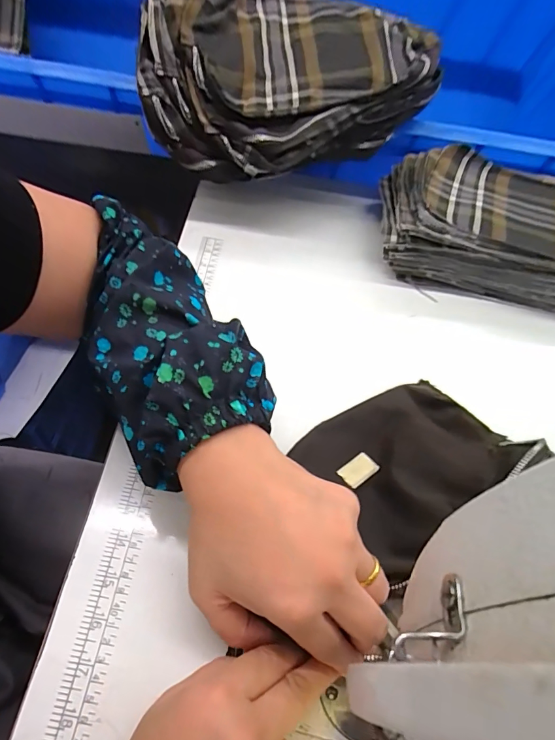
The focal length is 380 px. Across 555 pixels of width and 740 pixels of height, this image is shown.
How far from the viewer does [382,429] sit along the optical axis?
314mm

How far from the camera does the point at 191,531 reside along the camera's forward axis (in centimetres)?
19.0

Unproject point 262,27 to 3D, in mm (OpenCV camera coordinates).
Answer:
(-27, -350, 519)

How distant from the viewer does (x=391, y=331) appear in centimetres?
46.7

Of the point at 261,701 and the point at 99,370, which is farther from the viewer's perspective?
the point at 99,370

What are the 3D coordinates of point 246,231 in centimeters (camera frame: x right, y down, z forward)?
(-4.3, -14.5, 49.2)

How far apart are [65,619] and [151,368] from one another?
0.533 feet

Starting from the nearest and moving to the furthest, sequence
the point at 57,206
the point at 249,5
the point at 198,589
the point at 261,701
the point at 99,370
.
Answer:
the point at 261,701
the point at 198,589
the point at 99,370
the point at 57,206
the point at 249,5

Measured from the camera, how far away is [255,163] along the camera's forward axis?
0.456 meters

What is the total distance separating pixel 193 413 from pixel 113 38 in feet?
2.483

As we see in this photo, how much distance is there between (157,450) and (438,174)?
0.469 meters

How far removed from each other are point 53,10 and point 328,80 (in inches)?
19.88

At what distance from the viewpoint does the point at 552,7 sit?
802mm

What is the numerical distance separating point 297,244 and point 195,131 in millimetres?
154

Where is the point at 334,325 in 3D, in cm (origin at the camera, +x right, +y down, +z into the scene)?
(5.9, -4.0, 48.3)

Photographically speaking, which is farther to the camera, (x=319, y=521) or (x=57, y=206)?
(x=57, y=206)

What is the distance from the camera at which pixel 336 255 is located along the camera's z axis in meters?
0.496

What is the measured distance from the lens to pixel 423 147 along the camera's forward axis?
1.830 feet

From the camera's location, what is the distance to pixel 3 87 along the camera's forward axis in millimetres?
518

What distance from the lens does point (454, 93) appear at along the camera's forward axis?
82.1 cm

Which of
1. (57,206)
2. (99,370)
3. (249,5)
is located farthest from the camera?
(249,5)

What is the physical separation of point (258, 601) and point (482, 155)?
22.82 inches

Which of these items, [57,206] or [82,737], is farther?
[57,206]
